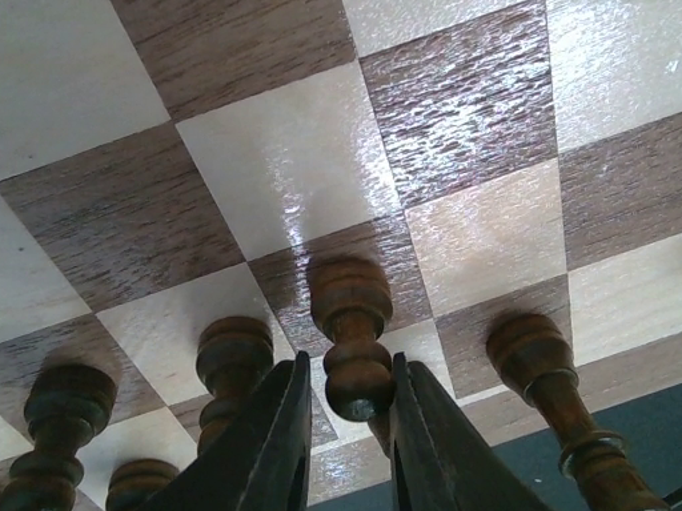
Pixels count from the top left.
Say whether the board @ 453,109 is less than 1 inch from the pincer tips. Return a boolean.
false
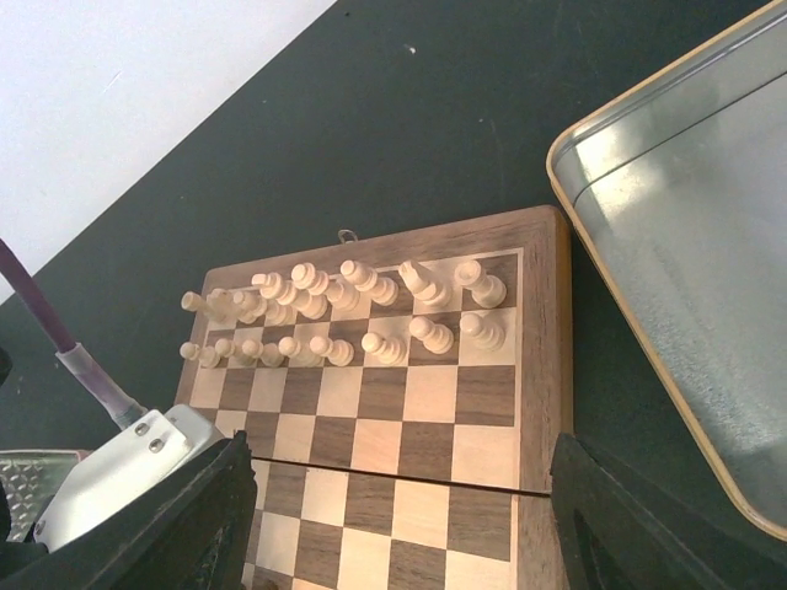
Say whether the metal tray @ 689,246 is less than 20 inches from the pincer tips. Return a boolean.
true
